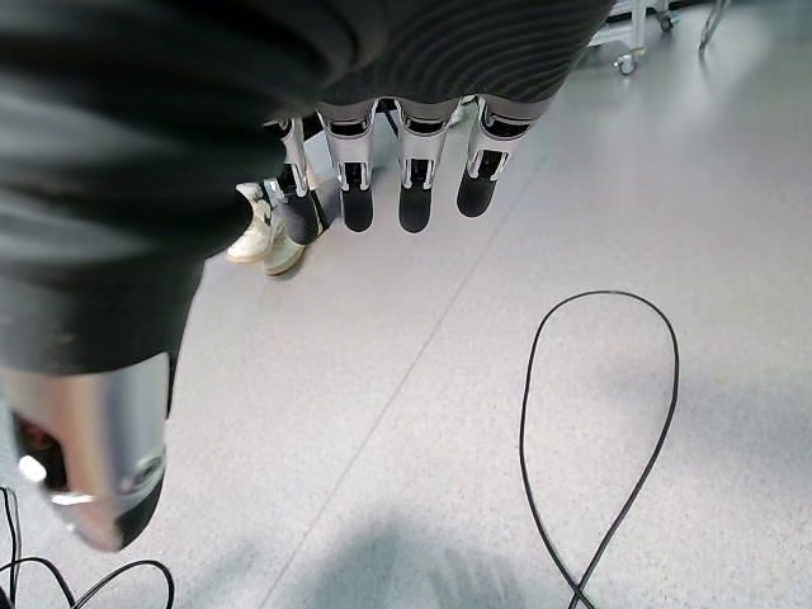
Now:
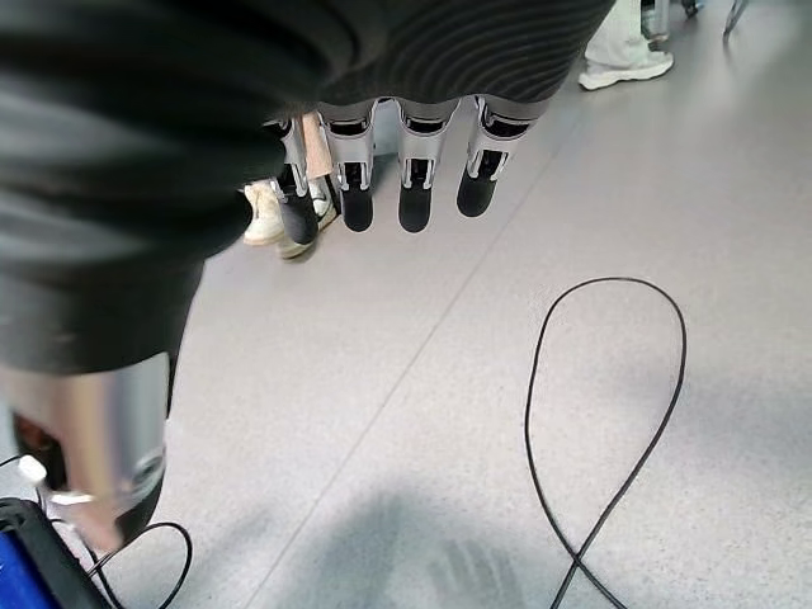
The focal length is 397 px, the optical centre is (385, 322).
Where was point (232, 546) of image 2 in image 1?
[217, 585]
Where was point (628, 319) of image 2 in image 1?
[619, 333]
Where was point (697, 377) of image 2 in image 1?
[690, 392]
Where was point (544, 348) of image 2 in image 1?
[536, 365]
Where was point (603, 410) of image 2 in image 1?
[598, 429]
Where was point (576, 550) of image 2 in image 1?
[577, 581]
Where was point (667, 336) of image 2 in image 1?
[659, 350]
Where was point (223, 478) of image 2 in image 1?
[207, 511]
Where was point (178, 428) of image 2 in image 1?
hidden
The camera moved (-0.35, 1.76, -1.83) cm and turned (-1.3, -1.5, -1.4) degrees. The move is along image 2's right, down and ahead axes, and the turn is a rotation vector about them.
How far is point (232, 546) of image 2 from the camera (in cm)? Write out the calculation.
Match in image 1: (217, 585)
Lens distortion: small
With the camera's turn undone = (217, 585) rotated by (1.3, 1.5, 1.4) degrees = (225, 566)
Shift in y = 566 - 546 = 20 px
Pixels from centre = 566 - 322 = 244 px
Depth = (focal length · move down - pixels from centre · move ahead) / shift = (397 · 1.76 - 244 · (-1.83)) / 20 = (698.72 - (-446.52)) / 20 = 1145.24 / 20 = 57.3 cm
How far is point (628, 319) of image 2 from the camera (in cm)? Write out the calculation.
Match in image 1: (619, 333)
Lens distortion: small
With the camera's turn undone = (619, 333) rotated by (1.3, 1.5, 1.4) degrees = (633, 330)
Shift in y = 330 - 319 = 11 px
Pixels from centre = 330 - 322 = 8 px
Depth = (focal length · move down - pixels from centre · move ahead) / shift = (397 · 1.76 - 8 · (-1.83)) / 11 = (698.72 - (-14.64)) / 11 = 713.36 / 11 = 64.9 cm
